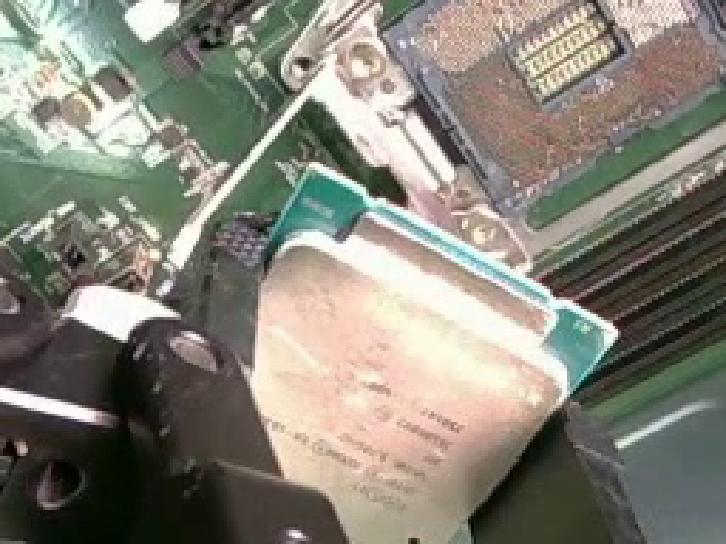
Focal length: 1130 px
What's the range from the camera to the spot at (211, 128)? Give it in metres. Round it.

0.25 m

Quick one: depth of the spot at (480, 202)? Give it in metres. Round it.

0.25 m

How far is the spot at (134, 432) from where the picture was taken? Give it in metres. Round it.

0.11 m

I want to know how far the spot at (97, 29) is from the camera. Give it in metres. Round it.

0.24 m

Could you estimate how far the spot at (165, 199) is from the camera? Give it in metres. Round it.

0.26 m

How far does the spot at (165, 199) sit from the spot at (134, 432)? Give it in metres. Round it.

0.15 m

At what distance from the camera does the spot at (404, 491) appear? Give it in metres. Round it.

0.16 m

